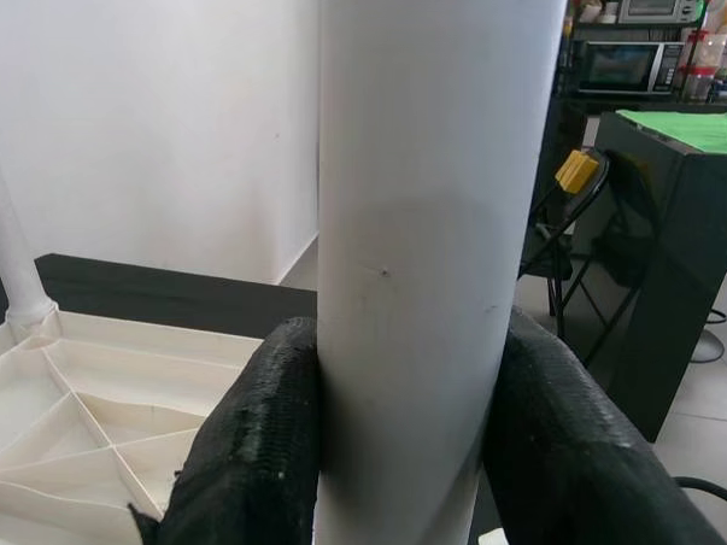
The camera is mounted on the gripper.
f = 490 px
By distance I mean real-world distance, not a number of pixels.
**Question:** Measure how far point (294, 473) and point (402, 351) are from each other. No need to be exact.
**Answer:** 2 cm

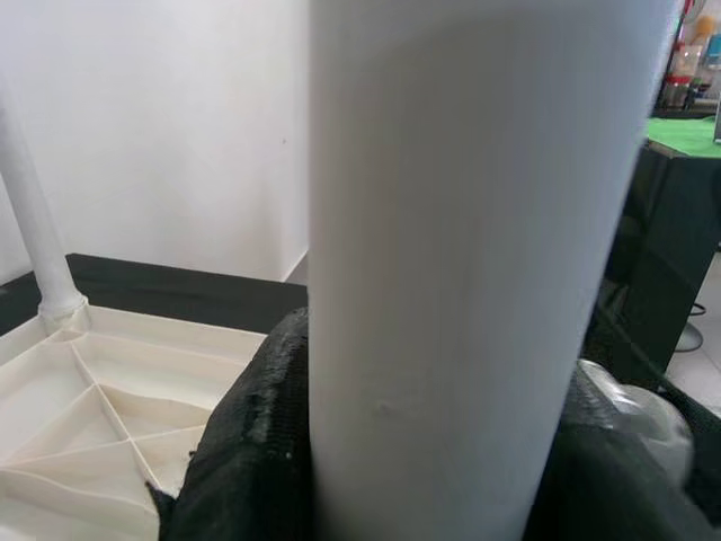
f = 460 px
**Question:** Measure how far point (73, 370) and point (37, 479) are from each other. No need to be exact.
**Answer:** 14 cm

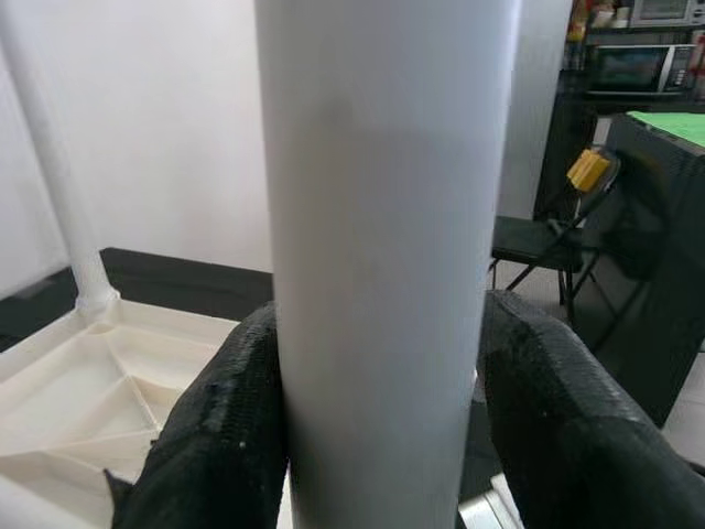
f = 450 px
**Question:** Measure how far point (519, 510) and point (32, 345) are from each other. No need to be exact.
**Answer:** 53 cm

